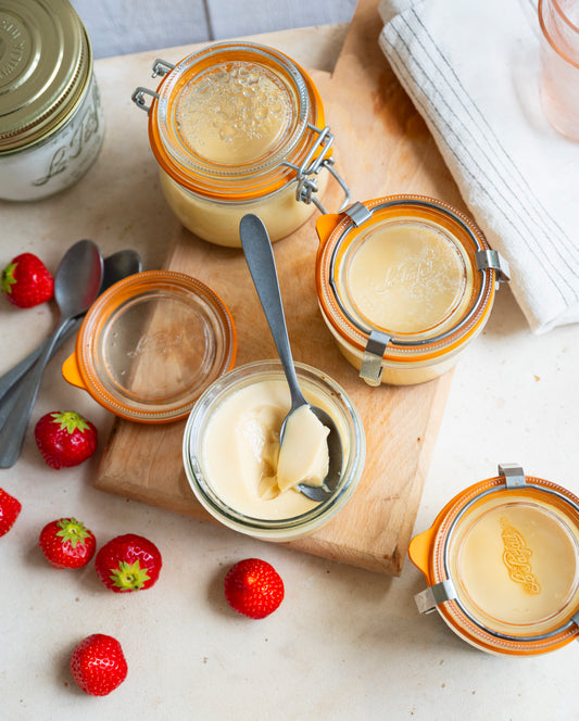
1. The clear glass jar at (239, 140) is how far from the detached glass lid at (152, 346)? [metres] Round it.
0.13 m or so.
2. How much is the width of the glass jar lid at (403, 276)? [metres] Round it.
Just about 0.09 m.
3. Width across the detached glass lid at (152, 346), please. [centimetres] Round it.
9 cm wide.
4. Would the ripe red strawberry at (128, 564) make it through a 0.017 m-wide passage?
no
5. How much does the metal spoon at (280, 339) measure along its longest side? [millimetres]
It's 152 mm long.
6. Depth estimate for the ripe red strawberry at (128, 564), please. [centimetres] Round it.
That's 66 cm.
